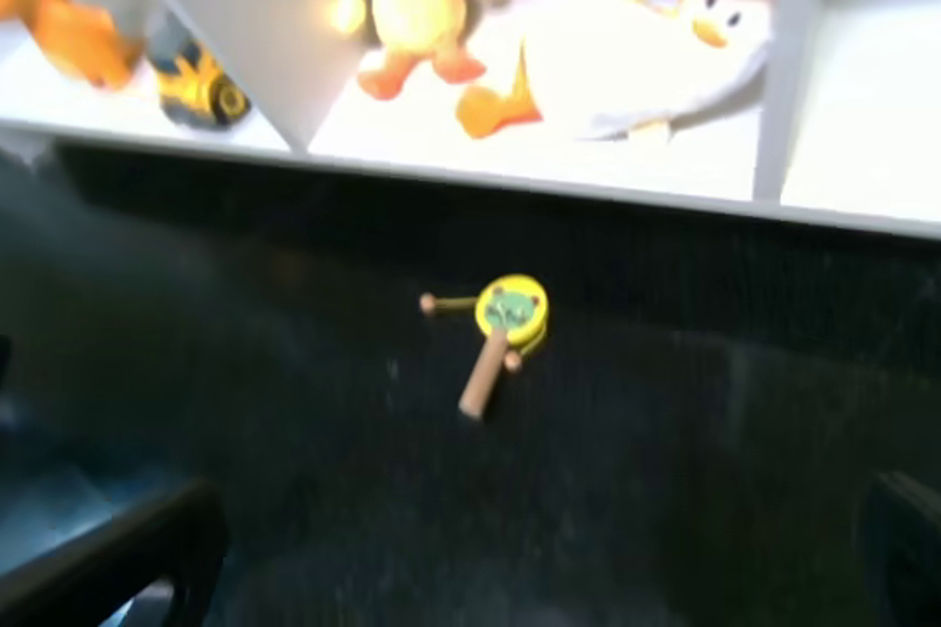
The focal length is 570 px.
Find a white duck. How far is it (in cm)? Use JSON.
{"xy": [628, 63], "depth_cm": 27.9}
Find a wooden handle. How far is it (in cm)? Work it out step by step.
Position in the image: (485, 375)
Opposite edges: (468, 414), (502, 328)
Size in pixels = sqrt((502 - 468)^2 + (414 - 328)^2) = 92 px
Real size ≈ 6.1 cm
Depth = focal length * real size / size in pixels = 570 * 6.1 / 92 = 37.8 cm
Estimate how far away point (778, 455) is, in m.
0.31
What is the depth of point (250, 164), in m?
0.57
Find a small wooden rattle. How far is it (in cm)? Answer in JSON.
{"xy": [511, 303], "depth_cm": 39.3}
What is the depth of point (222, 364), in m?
0.46
